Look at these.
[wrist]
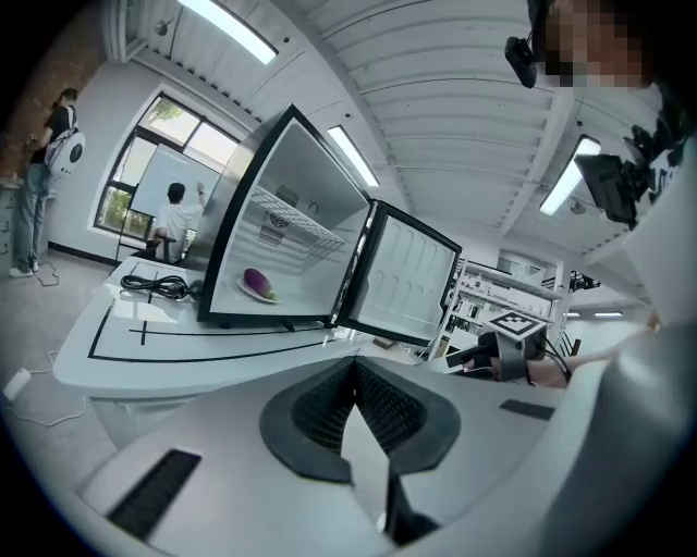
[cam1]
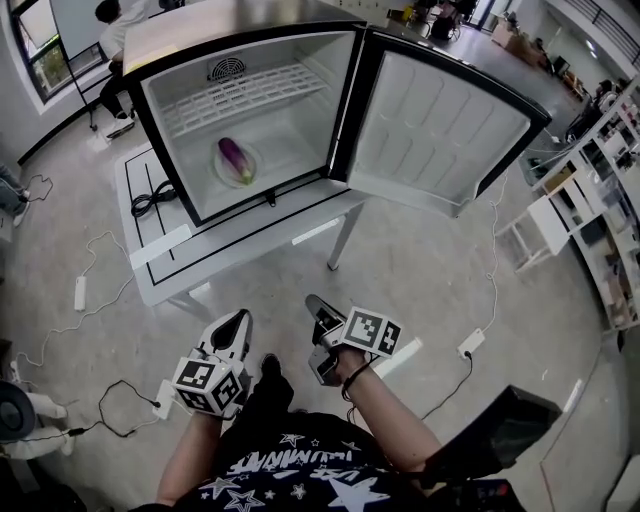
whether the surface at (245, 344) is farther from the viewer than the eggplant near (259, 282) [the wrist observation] no
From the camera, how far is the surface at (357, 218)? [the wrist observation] 57.9 centimetres
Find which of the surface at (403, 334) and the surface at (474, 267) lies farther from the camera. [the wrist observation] the surface at (474, 267)
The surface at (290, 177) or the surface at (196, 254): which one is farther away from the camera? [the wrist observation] the surface at (290, 177)
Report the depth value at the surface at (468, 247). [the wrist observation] 317.6 centimetres
